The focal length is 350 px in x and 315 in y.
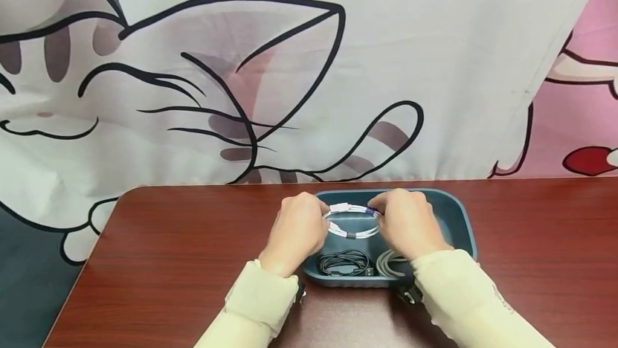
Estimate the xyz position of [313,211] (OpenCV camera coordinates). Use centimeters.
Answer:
(0.5, 5.0, 41.3)

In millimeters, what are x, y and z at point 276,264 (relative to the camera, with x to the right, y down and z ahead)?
(-35, 107, 361)

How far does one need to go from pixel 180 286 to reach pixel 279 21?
0.434 m

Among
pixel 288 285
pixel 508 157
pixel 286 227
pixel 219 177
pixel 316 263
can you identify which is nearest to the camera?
pixel 288 285

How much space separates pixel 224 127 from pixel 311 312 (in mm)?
330

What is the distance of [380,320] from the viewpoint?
0.456 m

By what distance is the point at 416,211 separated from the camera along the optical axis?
0.391m

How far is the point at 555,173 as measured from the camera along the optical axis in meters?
0.590

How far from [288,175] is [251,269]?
0.299 m

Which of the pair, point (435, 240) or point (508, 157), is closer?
point (435, 240)

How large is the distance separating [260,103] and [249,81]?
0.117ft

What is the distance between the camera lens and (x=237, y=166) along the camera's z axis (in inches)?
24.19

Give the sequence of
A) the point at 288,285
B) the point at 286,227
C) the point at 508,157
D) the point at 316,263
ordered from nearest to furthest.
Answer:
the point at 288,285 → the point at 286,227 → the point at 316,263 → the point at 508,157

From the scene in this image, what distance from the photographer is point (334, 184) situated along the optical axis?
64.3cm

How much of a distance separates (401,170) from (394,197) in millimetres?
213

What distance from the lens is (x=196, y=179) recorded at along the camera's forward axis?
65.5cm

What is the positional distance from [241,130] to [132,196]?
11.98 inches

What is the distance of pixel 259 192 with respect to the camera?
0.667 metres

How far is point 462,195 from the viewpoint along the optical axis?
2.013ft

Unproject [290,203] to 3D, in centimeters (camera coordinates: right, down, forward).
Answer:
(-2.2, 3.9, 42.0)

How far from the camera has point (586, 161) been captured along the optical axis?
1.863 feet
